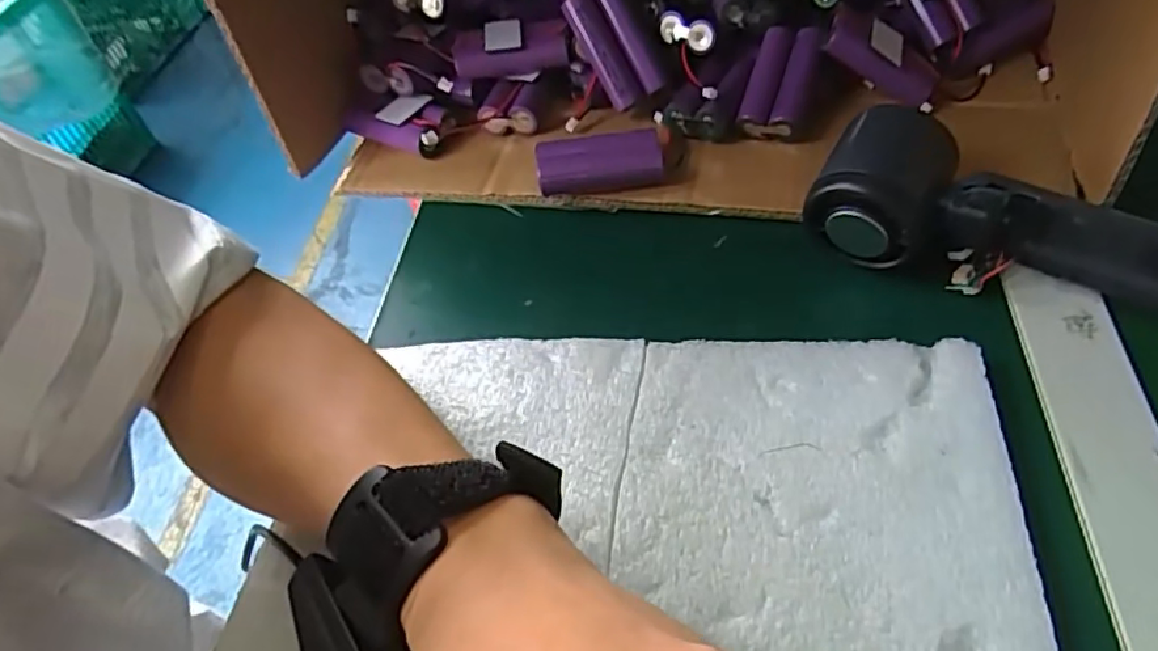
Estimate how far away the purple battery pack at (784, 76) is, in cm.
40.8
